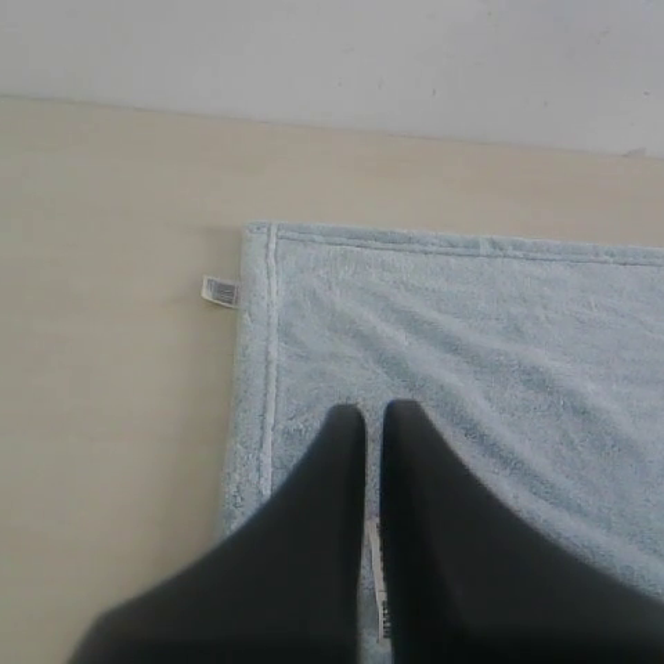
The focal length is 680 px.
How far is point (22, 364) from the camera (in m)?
0.355
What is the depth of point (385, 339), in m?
0.395
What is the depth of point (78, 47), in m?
0.594
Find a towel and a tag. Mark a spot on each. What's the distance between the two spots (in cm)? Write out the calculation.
Towel: at (627, 390), depth ≈ 39.1 cm
Tag: at (220, 291), depth ≈ 42.4 cm
Difference across the image ≈ 24.7 cm
Depth difference = 42.4 − 39.1 = 3.3 cm
Straight-line distance = √(difference across the image² + depth difference²) = √(24.7² + 3.3²) = 24.9 cm
